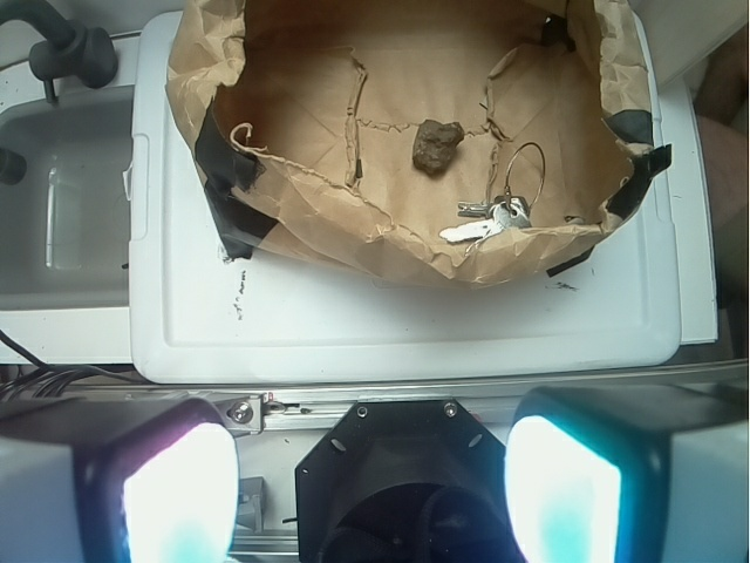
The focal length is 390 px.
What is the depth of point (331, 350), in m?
0.283
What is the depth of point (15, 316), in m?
0.300
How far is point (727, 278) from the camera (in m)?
0.279
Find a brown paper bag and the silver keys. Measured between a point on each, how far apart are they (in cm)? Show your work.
Brown paper bag: pixel (353, 241), depth ≈ 17.1 cm
Silver keys: pixel (491, 222), depth ≈ 28.2 cm
Gap in the image plane ≈ 10.4 cm
Depth gap = 28.2 − 17.1 = 11.1 cm
Straight-line distance = √(gap in the image plane² + depth gap²) = √(10.4² + 11.1²) = 15.2 cm
